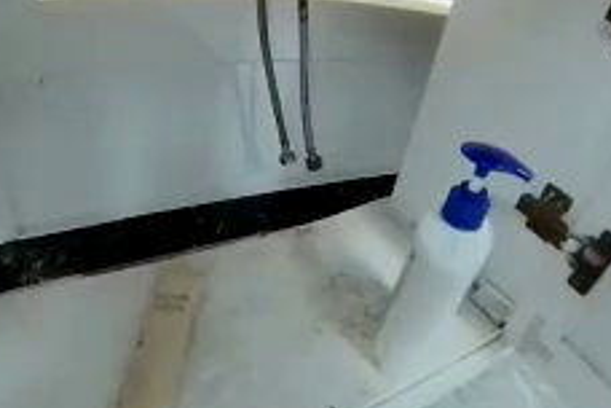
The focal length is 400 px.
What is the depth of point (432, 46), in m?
0.671
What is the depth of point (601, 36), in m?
0.266
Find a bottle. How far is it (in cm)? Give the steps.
Pixel: (454, 240)
Opposite edges: (413, 244), (474, 277)
Apparent span = √((474 − 413)² + (277 − 244)²) = 69 px
True span ≈ 4.6 cm
Distance = focal length × true span / apparent span = 400 × 4.6 / 69 = 26.7 cm
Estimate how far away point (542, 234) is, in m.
0.342
